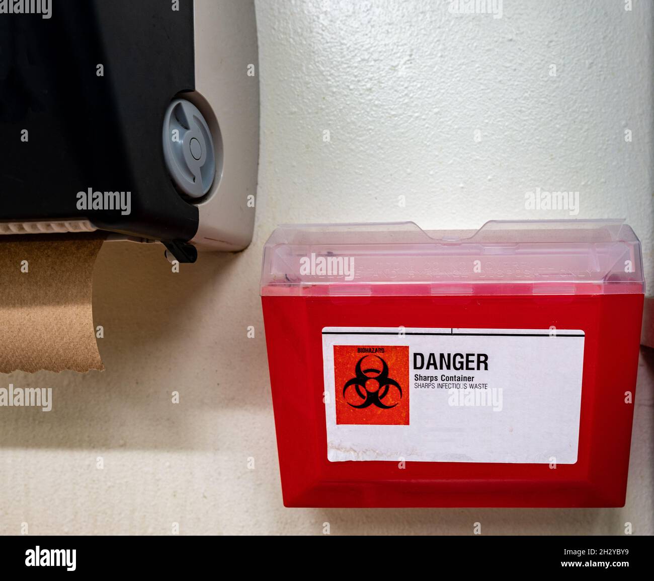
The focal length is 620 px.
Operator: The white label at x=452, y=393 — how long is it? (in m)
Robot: 0.179 m
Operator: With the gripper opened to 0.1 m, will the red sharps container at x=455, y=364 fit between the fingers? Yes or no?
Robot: No
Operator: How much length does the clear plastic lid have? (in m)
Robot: 0.268 m
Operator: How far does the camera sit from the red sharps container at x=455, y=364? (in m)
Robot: 0.436 m
